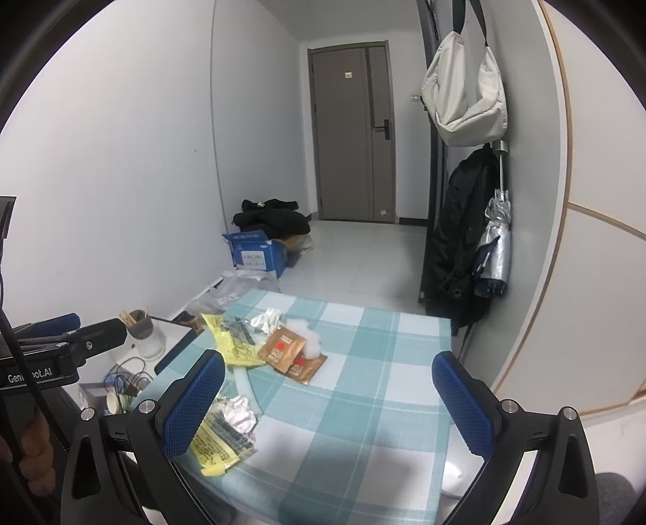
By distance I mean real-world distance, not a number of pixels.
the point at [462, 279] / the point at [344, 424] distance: 404 mm
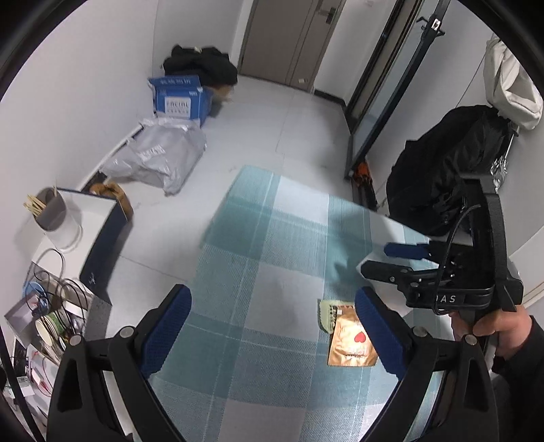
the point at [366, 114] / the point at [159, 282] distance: 1540 mm
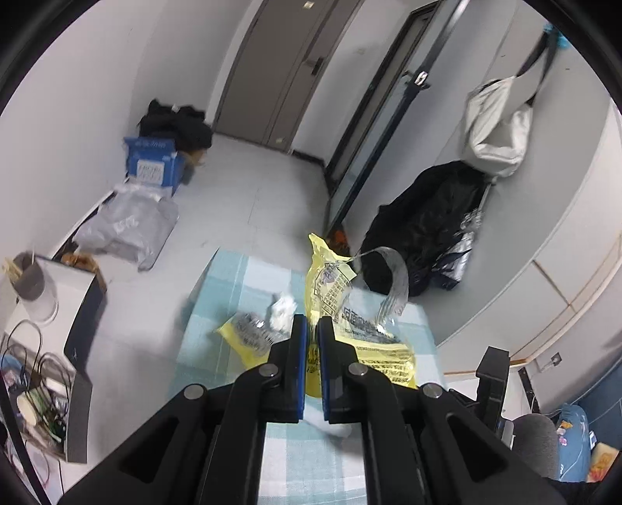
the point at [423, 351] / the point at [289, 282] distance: 285 mm
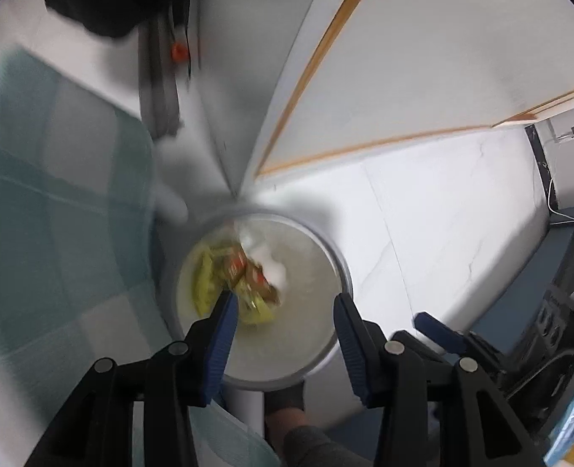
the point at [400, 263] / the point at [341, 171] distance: 265 mm
